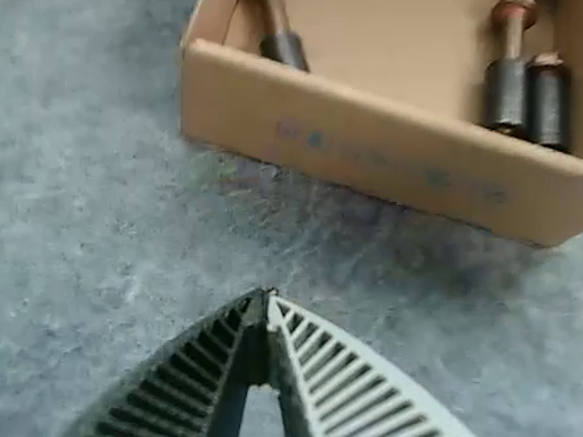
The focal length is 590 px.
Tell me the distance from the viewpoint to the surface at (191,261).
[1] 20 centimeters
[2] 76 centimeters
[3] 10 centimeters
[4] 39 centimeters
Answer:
1
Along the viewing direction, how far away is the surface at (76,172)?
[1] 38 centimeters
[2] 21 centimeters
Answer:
2
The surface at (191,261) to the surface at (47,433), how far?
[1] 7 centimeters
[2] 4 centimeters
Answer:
1
